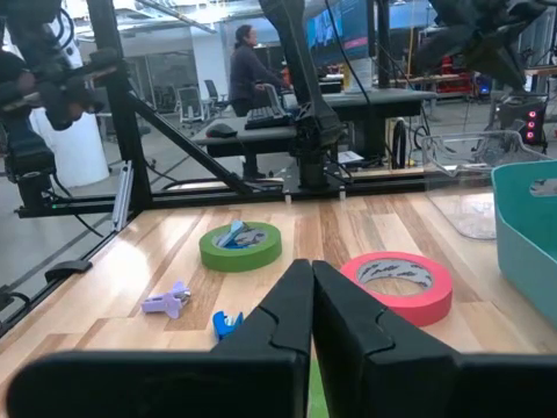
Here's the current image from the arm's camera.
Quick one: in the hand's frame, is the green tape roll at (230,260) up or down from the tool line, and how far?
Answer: Down 18.5 cm.
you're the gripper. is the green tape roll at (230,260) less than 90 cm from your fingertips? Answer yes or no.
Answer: Yes.
